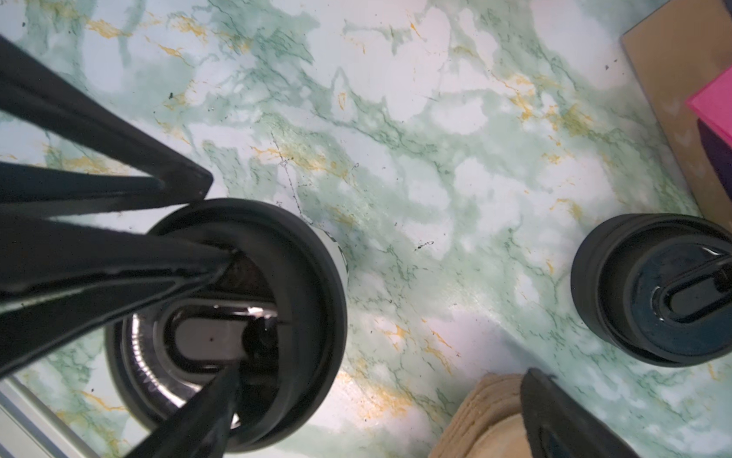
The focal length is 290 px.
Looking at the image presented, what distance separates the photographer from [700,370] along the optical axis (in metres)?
0.20

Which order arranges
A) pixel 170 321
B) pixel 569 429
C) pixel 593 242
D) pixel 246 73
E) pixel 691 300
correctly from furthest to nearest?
pixel 246 73 > pixel 593 242 > pixel 691 300 > pixel 170 321 > pixel 569 429

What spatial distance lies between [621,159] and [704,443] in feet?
0.66

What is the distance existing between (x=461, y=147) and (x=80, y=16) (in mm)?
308

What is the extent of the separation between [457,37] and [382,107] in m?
0.07

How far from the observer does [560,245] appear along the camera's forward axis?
0.20 meters

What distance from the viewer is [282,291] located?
0.310ft

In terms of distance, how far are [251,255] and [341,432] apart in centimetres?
18.5

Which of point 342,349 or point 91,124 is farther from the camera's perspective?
point 342,349

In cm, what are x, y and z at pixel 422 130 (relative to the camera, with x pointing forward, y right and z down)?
(21.0, 4.2, -6.8)

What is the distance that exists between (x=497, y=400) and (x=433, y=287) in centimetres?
7.7

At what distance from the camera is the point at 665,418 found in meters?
0.20

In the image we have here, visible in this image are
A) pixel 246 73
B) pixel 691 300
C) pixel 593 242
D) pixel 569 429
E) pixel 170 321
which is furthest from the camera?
pixel 246 73

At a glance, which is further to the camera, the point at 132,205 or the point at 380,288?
the point at 380,288

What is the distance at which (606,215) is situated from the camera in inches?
7.88

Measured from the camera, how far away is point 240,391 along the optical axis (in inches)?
4.01

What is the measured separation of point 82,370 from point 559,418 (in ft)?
1.05

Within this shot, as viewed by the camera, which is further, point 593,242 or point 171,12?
point 171,12

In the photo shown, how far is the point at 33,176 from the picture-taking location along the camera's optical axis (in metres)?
0.10

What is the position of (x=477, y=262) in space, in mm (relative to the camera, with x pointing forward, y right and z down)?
(210, 82, 23)

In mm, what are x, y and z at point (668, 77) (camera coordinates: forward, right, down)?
(174, 194, -91)

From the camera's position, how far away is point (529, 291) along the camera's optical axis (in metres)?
0.21

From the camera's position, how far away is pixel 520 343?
8.23 inches
